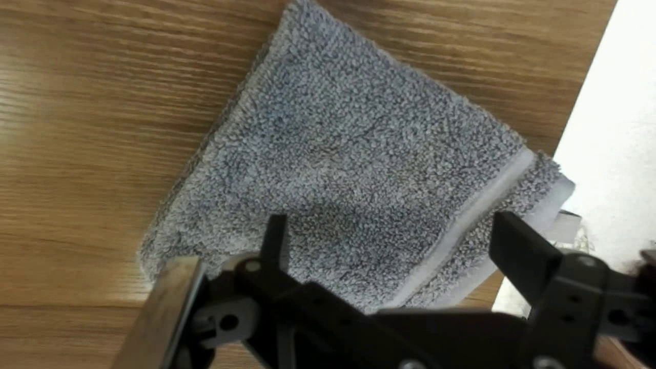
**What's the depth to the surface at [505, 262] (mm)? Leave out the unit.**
150

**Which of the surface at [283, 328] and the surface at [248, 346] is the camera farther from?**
surface at [248, 346]

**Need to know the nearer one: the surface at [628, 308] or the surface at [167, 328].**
surface at [167, 328]

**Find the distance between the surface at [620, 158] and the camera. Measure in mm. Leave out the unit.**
872

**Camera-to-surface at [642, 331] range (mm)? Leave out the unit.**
112

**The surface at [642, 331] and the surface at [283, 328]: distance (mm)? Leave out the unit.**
107

